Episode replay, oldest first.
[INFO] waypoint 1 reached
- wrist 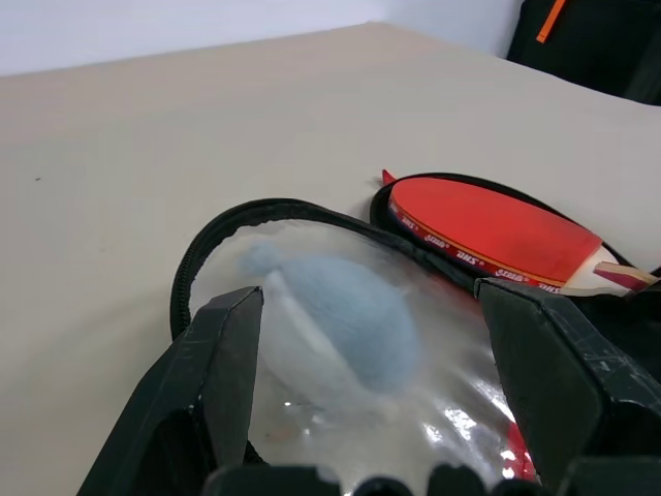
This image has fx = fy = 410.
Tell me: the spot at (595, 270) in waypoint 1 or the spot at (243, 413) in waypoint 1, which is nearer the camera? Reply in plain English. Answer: That's the spot at (243, 413) in waypoint 1.
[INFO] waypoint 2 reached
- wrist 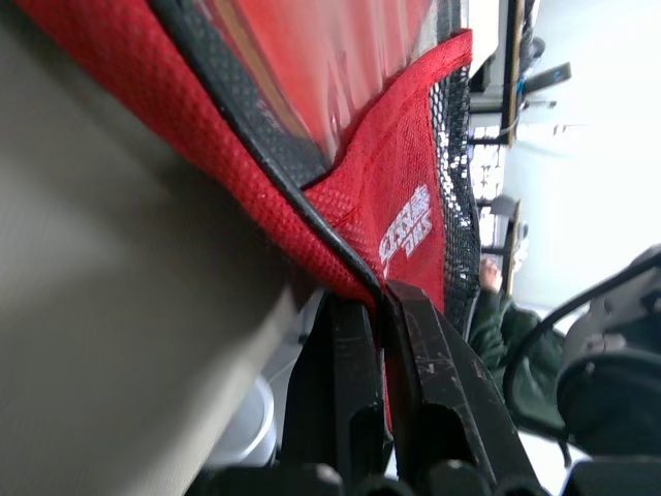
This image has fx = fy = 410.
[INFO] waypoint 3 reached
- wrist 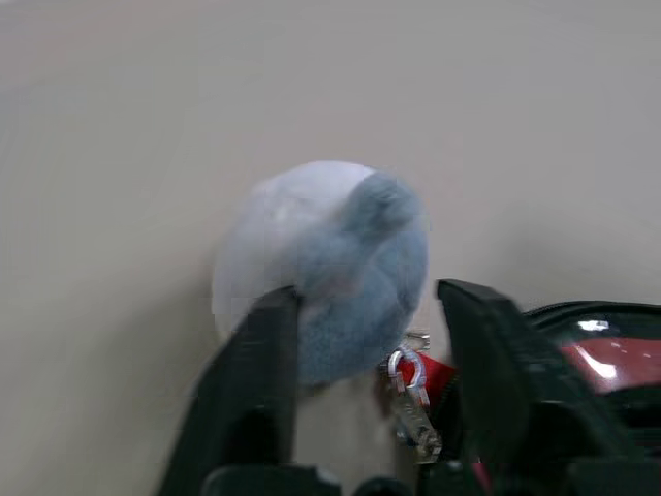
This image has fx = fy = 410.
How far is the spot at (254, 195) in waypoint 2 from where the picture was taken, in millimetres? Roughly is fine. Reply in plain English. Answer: 67 mm.
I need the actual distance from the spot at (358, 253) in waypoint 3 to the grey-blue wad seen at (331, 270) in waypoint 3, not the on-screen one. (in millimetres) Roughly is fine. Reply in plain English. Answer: Roughly 8 mm in a straight line.
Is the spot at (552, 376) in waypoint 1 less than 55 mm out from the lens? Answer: Nope.
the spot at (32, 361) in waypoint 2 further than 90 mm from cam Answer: Nope.
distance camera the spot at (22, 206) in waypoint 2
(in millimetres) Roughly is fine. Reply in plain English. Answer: Its depth is about 63 mm.
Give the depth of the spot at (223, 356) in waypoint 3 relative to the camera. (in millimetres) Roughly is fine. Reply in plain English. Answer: 74 mm or so.
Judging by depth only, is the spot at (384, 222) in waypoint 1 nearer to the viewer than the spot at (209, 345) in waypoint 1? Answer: Nope.
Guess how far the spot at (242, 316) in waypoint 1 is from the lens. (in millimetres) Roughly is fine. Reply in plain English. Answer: That's 86 mm.
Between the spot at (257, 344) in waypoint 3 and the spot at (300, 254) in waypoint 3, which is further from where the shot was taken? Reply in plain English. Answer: It would be the spot at (300, 254) in waypoint 3.
